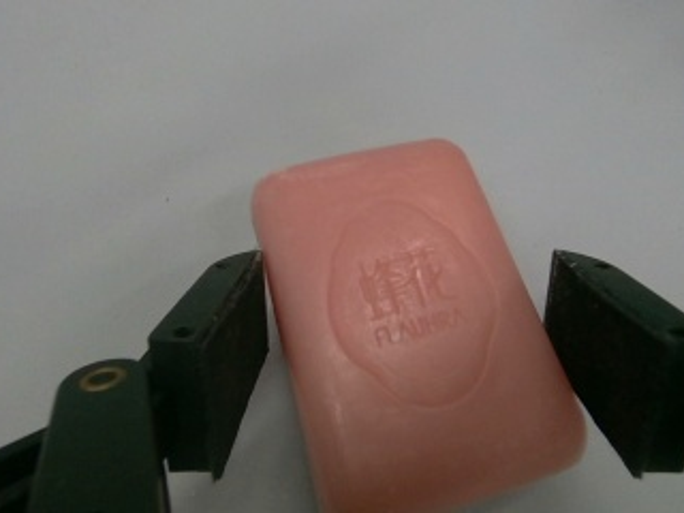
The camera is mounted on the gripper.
Based on this photo, what's the distance between the pink soap bar near (417, 343) and the surface at (631, 165), in cm? Leave out the unit.
=> 10.1
Based on this photo, what's the distance between the surface at (127, 313) and the surface at (39, 379), in cm? Leave out the unit.
=> 2.4
Based on this photo, what's the distance between the surface at (567, 278) and the surface at (281, 41), in cm? Leave out the unit.
=> 12.2
Based on this photo, what's the distance between the surface at (394, 195) and the surface at (473, 116), in cm? Leave out the unit.
=> 6.2
Range to the pink soap bar near (417, 343), in cm? Leave out the unit.
=> 8.7
Please report the distance between the lens and the surface at (127, 313). (in cm) Leave out the unit.
=> 11.7
